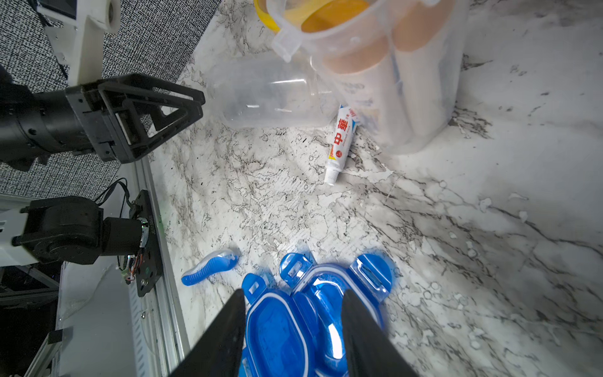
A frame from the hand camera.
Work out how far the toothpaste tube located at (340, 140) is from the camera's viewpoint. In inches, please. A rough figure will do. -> I'd say 8 inches.
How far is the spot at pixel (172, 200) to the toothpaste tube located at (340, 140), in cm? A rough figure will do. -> My estimate is 34 centimeters.
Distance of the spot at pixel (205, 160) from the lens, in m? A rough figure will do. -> I'd say 0.36 meters.
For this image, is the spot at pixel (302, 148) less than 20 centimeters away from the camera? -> No
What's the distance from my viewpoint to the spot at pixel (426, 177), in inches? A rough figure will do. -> Close to 7 inches.
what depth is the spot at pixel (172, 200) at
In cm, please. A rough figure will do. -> Roughly 40 centimeters from the viewpoint.
